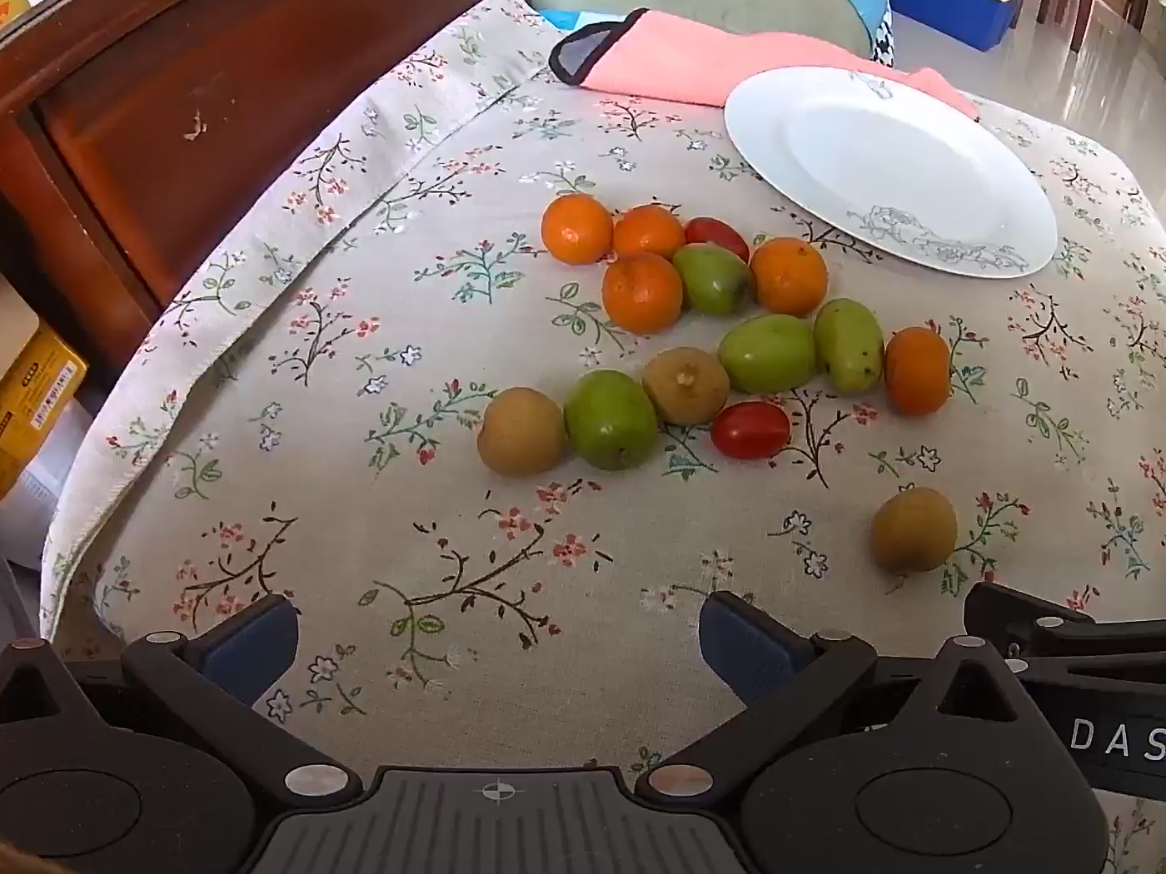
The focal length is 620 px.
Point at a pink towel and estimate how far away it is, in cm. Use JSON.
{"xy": [659, 56], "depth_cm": 32.3}
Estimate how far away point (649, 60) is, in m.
0.323
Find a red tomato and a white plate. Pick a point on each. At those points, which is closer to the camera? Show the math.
Red tomato: at (756, 428), depth ≈ 19.0 cm
White plate: at (876, 157), depth ≈ 27.6 cm
Comparison: 19.0 < 27.6
Closer to the camera: red tomato
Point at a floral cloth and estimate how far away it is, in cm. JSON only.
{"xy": [284, 439], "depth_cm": 23.5}
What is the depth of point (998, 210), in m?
0.244
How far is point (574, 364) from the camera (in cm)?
23.2
